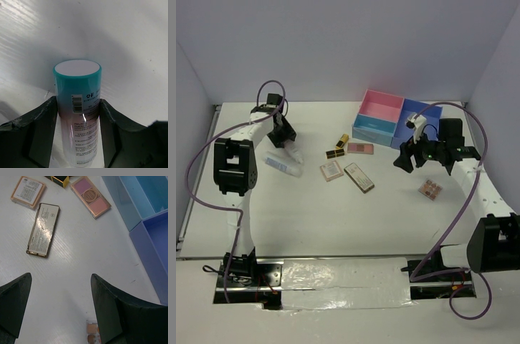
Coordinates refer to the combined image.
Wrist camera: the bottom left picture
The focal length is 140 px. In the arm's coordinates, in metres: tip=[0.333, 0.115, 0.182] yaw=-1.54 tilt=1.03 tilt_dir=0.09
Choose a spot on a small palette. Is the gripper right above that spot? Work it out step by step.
Small palette: pixel (93, 333)
Where the gripper would land: (70, 278)
Offset right in the picture ≈ 0.048 m
Offset up in the picture ≈ -0.117 m
Picture right, in the arm's axes = (cos(yaw), sin(yaw)) = (cos(-1.54), sin(-1.54)) = (0.031, -1.000)
Picture up, in the arm's axes = (-sin(yaw), cos(yaw)) = (1.000, 0.031)
Move = offset right * picture right + offset up * picture up = 0.048 * (0.031, -1.000) + (-0.117) * (1.000, 0.031) = (-0.116, -0.052) m
New position = tip + move = (0.333, 0.115) + (-0.116, -0.052) = (0.217, 0.063) m
Distance to move = sqrt((-0.116)^2 + (-0.052)^2) = 0.127 m
Lined up (within 0.02 m)? 0.127 >= 0.02, so no
